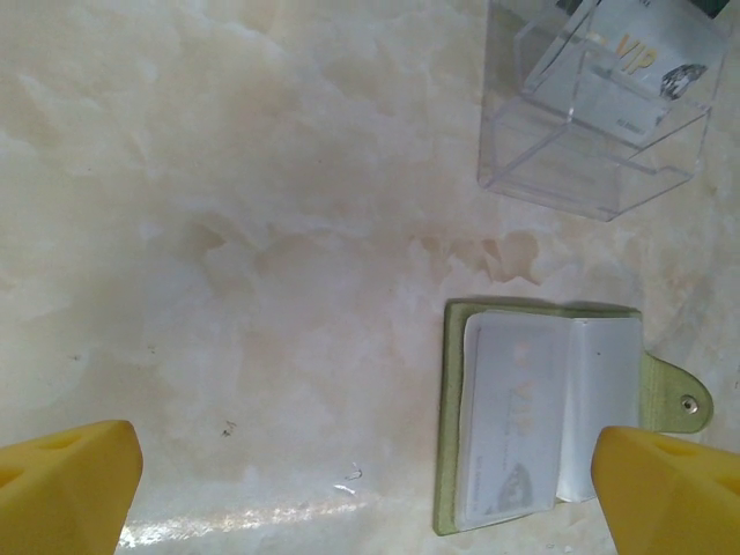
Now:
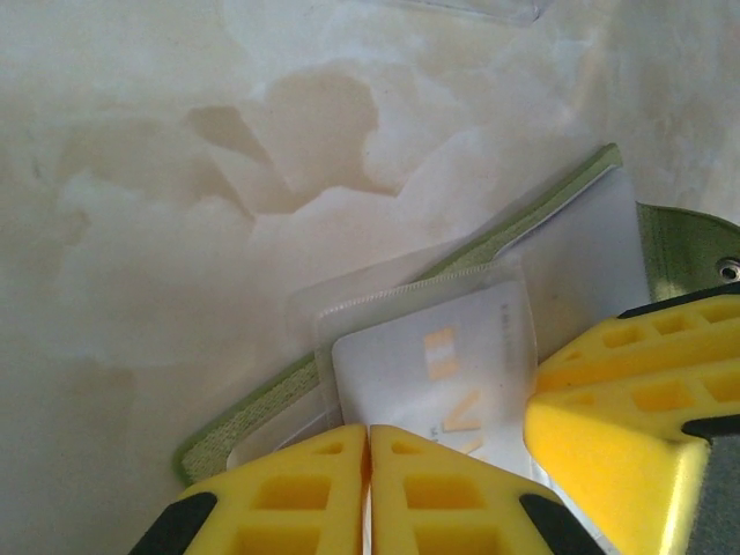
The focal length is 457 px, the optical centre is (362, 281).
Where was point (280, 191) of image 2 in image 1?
[502, 273]
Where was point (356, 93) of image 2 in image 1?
[533, 241]
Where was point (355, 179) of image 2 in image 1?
[526, 275]
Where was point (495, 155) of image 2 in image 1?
[581, 278]
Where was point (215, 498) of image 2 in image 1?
on the gripper
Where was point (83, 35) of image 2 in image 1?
[463, 211]
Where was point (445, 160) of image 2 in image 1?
[560, 275]
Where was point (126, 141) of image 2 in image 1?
[465, 246]
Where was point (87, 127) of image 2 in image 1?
[457, 239]
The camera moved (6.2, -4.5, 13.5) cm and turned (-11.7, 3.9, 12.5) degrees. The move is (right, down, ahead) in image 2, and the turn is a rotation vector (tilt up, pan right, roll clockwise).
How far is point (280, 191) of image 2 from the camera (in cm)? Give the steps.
Match in image 1: (502, 273)
Lens distortion: small
With the camera's turn undone = (502, 273) rotated by (11.7, -3.9, -12.5) degrees = (457, 152)
Parallax in x = 457 - 280 = 177 px
Pixels from centre = 457 - 362 = 95 px
Depth = (focal length × move right - pixels from centre × move ahead) / parallax = (457 × 6.2 - 95 × 13.5) / 177 = (2833.4 - 1282.5) / 177 = 1550.9 / 177 = 8.8 cm
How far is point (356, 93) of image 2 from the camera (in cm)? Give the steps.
Match in image 1: (533, 241)
Lens distortion: small
With the camera's turn undone = (533, 241) rotated by (11.7, -3.9, -12.5) degrees = (482, 112)
Parallax in x = 482 - 356 = 126 px
Pixels from centre = 482 - 362 = 120 px
Depth = (focal length × move right - pixels from centre × move ahead) / parallax = (457 × 6.2 - 120 × 13.5) / 126 = (2833.4 - 1620) / 126 = 1213.4 / 126 = 9.6 cm
